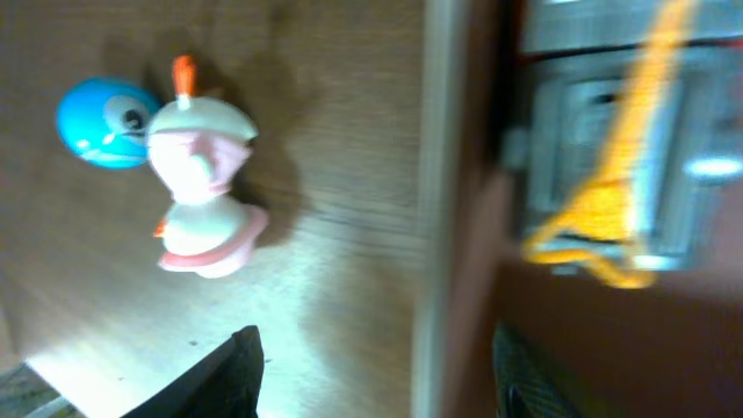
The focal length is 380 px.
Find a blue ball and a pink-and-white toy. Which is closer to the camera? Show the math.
Blue ball: pixel (107, 109), depth ~ 23.3 cm
Pink-and-white toy: pixel (202, 131), depth ~ 20.5 cm
Compare the depths: 20.5 < 23.3
Closer: pink-and-white toy
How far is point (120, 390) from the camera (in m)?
0.434
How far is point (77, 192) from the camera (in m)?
0.374
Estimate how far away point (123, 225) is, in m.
0.343
